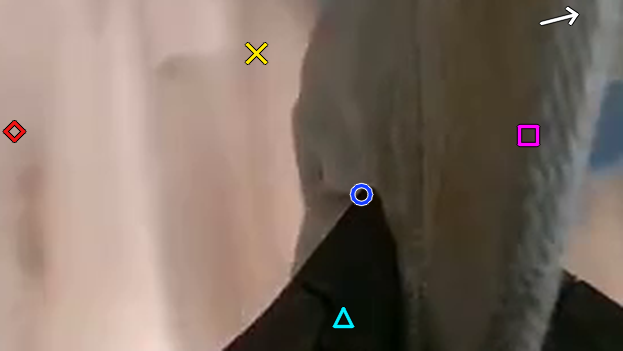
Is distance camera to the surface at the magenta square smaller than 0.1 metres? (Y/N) Y
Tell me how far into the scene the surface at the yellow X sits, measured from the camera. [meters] 0.337
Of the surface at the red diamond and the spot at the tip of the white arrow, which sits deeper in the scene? surface at the red diamond
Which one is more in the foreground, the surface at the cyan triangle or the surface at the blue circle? surface at the cyan triangle
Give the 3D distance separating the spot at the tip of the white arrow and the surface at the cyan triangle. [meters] 0.034
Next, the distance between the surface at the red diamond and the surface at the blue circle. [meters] 0.256
